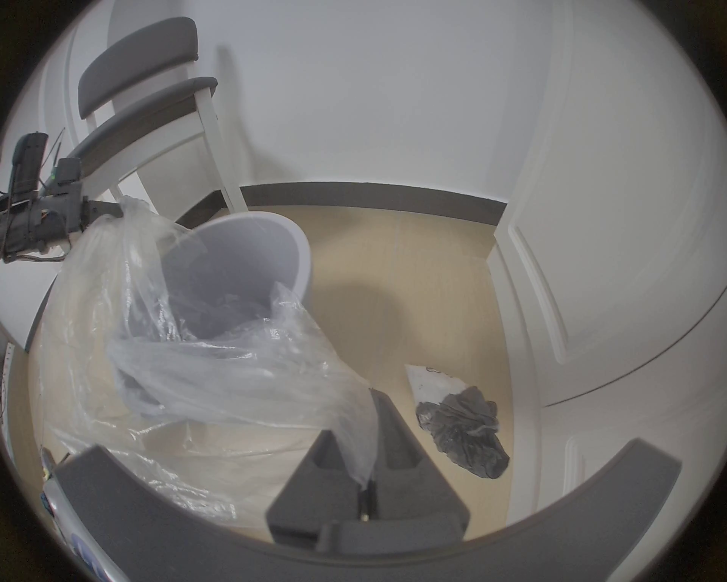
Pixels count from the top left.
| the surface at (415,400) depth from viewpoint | 0.273 metres |
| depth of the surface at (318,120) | 0.455 metres |
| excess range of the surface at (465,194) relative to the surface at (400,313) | 0.148 metres |
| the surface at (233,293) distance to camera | 0.266 metres |
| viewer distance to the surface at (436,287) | 0.438 metres |
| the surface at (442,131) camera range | 0.423 metres |
